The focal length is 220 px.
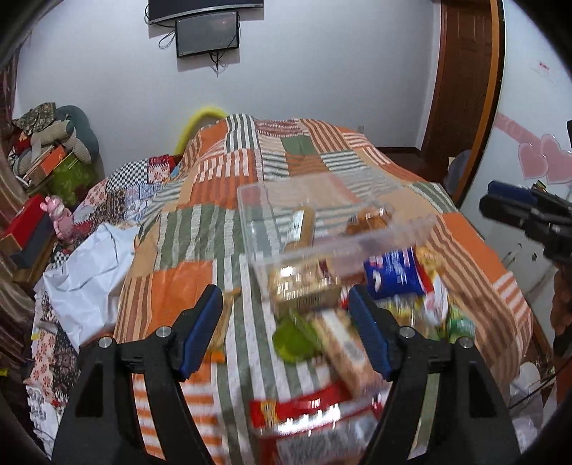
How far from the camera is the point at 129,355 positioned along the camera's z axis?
0.056 meters

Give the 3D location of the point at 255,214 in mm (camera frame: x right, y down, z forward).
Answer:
(-54, -29, 376)

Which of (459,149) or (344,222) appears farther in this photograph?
(459,149)

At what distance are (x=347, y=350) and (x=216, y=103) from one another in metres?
1.553

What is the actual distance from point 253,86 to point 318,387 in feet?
5.226

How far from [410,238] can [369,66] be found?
5.839 ft

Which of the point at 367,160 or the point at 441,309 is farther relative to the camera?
the point at 367,160

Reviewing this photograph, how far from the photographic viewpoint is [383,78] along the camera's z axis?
4.656 ft

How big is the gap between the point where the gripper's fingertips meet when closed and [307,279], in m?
0.093

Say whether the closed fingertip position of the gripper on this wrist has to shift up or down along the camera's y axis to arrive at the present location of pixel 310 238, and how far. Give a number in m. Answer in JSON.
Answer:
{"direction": "up", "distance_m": 0.025}

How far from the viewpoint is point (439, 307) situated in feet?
0.636

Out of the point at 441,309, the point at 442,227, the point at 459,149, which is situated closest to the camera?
the point at 441,309

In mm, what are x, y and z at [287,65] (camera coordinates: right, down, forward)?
(2, -1145, 1207)

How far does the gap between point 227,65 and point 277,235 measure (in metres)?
1.369

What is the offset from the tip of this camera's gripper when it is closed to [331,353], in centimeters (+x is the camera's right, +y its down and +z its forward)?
(4.1, 7.7, 4.5)

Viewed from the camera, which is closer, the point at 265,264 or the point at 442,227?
the point at 265,264

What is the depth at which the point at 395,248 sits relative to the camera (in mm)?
269

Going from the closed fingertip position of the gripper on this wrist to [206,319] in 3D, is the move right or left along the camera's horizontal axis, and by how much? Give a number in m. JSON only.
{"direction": "left", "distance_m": 0.035}

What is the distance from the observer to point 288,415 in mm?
136

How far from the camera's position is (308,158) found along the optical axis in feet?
2.135

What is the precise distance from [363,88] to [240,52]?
102.2 cm

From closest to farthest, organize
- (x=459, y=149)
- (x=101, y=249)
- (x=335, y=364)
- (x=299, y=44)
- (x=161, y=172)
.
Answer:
1. (x=335, y=364)
2. (x=101, y=249)
3. (x=161, y=172)
4. (x=299, y=44)
5. (x=459, y=149)

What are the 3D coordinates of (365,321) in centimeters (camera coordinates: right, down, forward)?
(3.3, 3.7, 8.2)

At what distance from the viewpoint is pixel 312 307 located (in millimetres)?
228

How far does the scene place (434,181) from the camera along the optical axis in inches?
65.62

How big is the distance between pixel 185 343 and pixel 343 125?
1.927 meters

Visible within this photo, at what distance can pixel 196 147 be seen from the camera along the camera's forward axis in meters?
0.718
